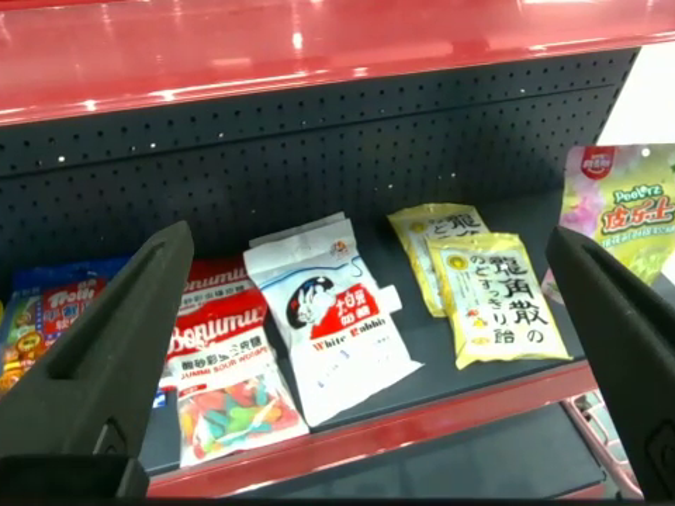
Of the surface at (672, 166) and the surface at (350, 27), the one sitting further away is the surface at (672, 166).
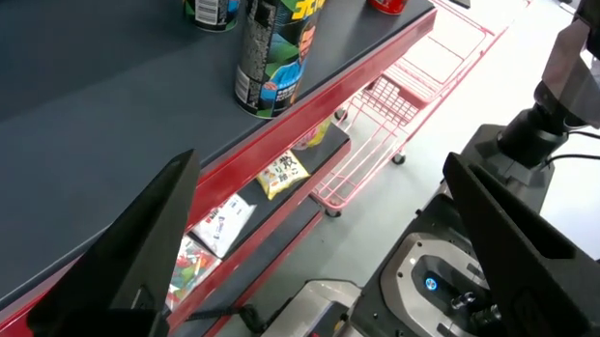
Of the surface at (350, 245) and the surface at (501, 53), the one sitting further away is the surface at (501, 53).
